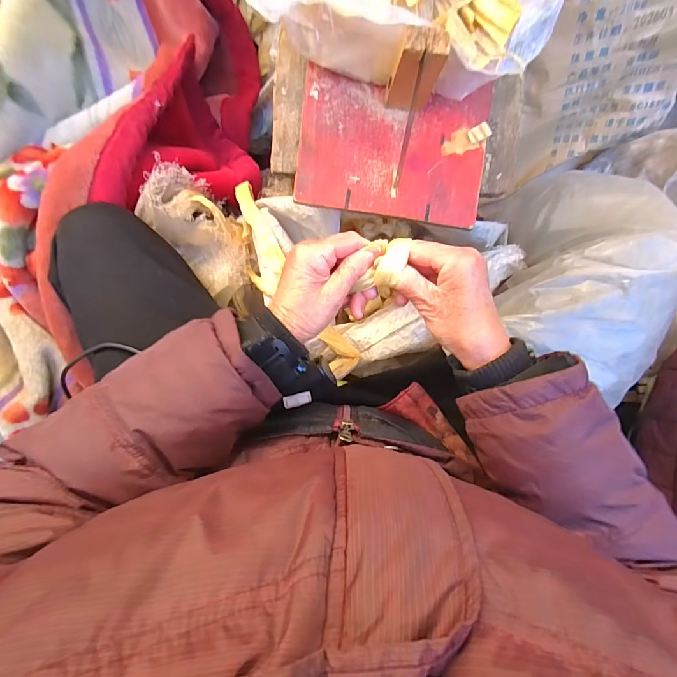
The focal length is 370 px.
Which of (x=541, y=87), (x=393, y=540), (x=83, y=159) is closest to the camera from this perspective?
(x=393, y=540)

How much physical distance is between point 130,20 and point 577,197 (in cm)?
66.0

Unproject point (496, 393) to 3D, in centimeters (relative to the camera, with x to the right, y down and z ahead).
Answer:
(11.2, 3.9, 26.4)

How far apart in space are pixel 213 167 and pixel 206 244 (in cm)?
14.3

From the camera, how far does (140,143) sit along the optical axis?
462mm

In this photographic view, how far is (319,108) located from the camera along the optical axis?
332 mm

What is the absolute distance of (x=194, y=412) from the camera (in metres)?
0.250

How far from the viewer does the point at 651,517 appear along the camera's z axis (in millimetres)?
244

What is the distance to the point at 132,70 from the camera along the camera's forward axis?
0.530 metres

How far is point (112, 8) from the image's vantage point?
521mm

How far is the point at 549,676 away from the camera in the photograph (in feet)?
0.375

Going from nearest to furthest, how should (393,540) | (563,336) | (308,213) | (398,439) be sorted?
1. (393,540)
2. (398,439)
3. (563,336)
4. (308,213)

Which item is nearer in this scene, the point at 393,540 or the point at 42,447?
the point at 393,540

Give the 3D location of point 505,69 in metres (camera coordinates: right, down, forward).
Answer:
(0.134, -0.215, 0.297)

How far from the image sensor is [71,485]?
0.778ft

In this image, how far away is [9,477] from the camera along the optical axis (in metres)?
0.247

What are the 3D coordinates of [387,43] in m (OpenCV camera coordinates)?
(0.037, -0.225, 0.283)

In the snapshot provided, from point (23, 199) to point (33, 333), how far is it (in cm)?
18.4

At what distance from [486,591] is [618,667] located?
0.133 ft

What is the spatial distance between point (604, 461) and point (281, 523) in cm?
21.7

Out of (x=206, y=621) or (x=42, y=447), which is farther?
(x=42, y=447)

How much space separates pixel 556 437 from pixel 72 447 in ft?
1.031

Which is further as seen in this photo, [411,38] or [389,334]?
[389,334]
